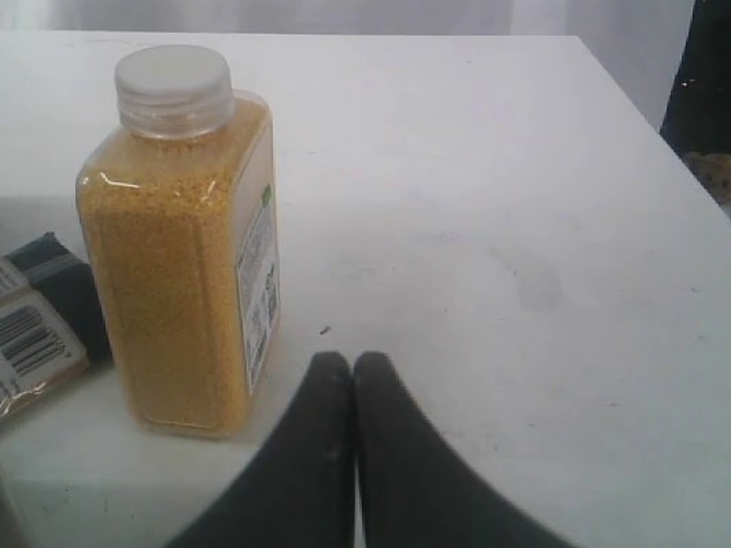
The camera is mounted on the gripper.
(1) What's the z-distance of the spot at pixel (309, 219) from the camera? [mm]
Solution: 437 mm.
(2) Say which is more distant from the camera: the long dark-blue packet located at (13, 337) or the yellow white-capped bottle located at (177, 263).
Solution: The long dark-blue packet.
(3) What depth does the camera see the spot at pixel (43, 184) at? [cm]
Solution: 45.4 cm.
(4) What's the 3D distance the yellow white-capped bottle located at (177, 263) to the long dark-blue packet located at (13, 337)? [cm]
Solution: 13.1 cm.
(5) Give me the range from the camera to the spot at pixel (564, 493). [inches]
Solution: 11.7 in.
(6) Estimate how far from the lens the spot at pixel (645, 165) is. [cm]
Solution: 50.4 cm.
